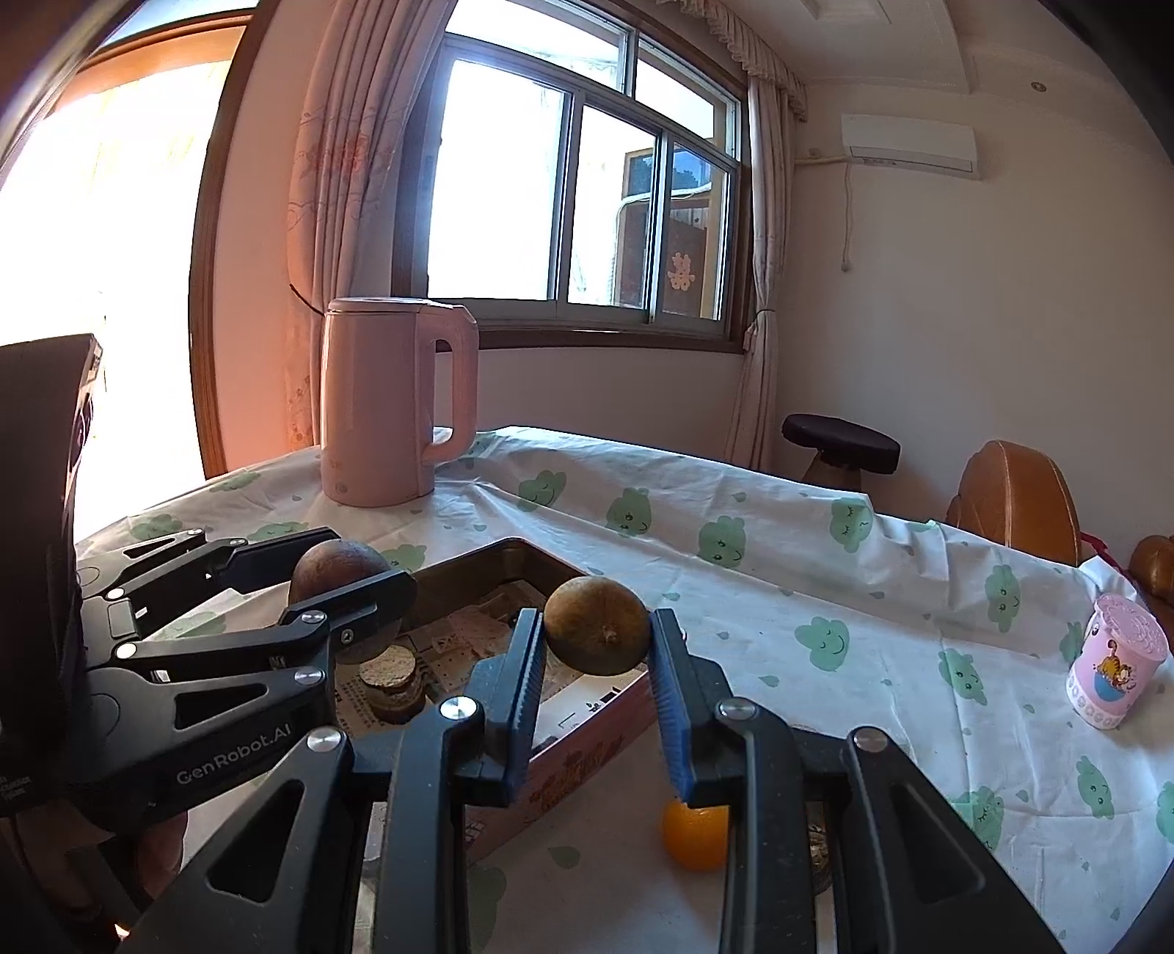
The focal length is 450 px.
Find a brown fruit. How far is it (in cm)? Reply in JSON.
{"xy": [596, 627], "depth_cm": 10.7}
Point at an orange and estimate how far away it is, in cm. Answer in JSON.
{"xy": [695, 836], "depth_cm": 14.0}
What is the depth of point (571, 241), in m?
1.372
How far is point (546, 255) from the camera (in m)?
1.377
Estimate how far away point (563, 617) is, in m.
0.110
